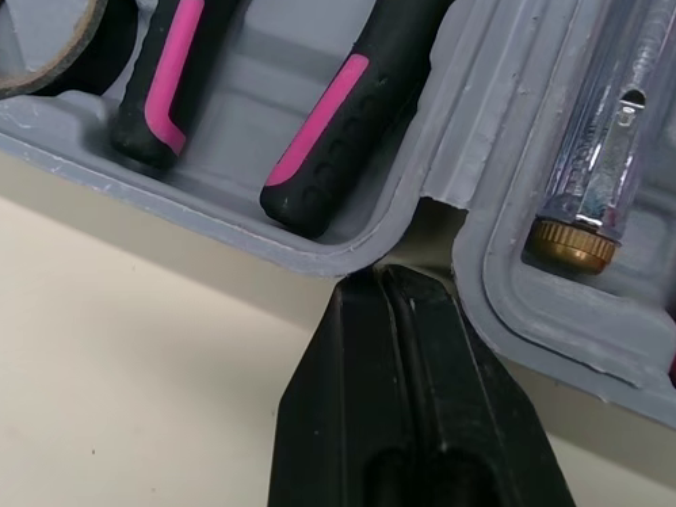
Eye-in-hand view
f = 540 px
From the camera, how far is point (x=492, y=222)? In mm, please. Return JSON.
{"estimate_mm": 83}
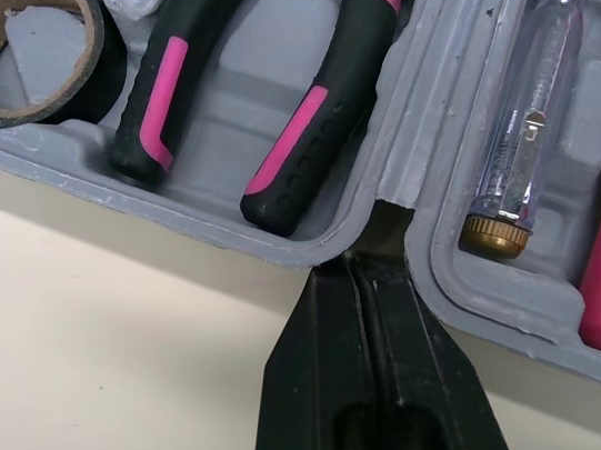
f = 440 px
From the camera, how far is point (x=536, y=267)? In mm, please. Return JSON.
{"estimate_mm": 98}
